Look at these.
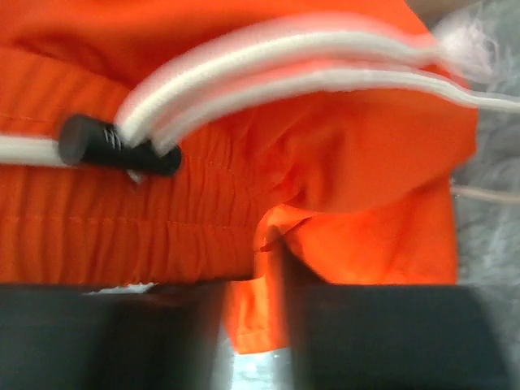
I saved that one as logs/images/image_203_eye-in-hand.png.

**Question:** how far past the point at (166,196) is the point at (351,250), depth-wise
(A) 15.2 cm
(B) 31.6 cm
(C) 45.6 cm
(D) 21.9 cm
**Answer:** (A)

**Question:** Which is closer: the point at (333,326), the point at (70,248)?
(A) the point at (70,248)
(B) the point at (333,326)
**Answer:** (B)

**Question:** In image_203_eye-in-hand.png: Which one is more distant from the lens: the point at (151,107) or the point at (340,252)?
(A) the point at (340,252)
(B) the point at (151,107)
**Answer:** (A)

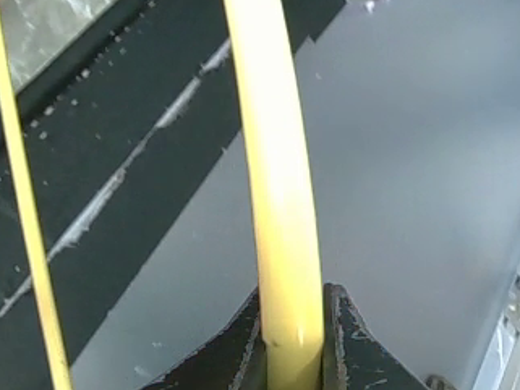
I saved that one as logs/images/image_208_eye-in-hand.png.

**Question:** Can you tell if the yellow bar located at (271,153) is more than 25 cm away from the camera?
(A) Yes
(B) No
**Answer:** (B)

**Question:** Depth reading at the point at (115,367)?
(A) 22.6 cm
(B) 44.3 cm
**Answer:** (B)

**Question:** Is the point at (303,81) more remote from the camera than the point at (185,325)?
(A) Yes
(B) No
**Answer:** (A)

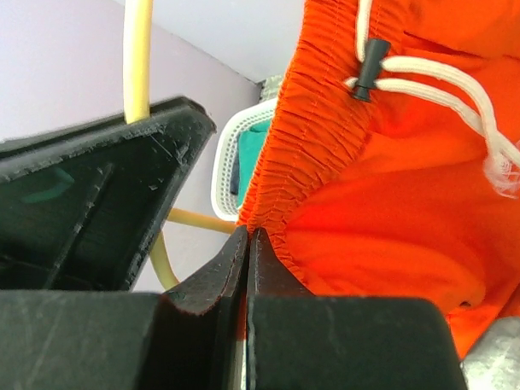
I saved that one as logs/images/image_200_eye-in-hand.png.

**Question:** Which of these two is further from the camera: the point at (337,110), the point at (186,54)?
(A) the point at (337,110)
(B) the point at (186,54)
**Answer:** (B)

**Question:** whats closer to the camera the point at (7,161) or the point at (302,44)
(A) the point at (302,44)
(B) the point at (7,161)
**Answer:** (B)

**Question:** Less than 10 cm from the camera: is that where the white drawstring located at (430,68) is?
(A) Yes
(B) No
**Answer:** (B)

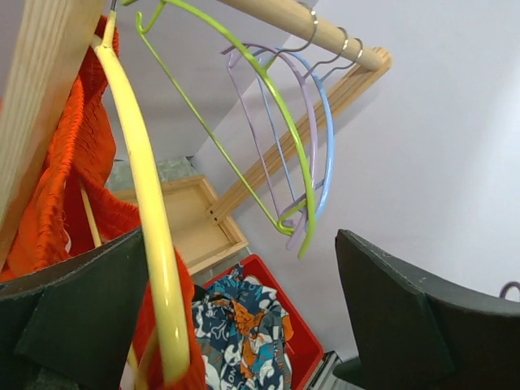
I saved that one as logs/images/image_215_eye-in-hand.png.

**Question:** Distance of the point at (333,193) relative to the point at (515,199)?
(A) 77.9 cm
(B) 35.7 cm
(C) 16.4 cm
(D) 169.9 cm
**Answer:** (B)

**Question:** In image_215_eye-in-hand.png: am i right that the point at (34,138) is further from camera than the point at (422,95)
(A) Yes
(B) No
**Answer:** (B)

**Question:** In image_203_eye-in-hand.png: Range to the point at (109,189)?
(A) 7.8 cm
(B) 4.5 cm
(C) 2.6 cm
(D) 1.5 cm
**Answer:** (A)

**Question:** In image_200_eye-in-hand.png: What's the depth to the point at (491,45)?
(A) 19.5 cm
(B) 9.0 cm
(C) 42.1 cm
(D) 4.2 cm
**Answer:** (A)

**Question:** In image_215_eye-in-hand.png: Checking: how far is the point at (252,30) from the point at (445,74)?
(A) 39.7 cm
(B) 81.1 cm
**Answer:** (A)

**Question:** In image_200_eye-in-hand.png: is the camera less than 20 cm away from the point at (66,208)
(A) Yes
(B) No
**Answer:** (A)

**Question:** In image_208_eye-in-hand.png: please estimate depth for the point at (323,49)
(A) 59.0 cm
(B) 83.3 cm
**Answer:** (A)

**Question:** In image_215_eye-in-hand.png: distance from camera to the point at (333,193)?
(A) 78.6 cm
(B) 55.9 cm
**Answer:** (A)

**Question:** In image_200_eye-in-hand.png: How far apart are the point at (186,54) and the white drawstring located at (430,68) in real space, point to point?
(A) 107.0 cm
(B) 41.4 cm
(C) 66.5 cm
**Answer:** (C)

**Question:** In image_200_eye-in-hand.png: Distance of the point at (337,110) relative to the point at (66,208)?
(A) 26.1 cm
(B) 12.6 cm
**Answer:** (B)

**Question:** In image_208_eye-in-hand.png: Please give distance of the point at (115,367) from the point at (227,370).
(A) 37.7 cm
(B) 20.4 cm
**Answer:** (A)

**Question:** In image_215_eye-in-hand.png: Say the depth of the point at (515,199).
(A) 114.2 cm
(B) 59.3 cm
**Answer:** (B)

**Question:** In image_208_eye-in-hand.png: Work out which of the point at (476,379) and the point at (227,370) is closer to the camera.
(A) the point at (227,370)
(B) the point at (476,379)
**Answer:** (A)

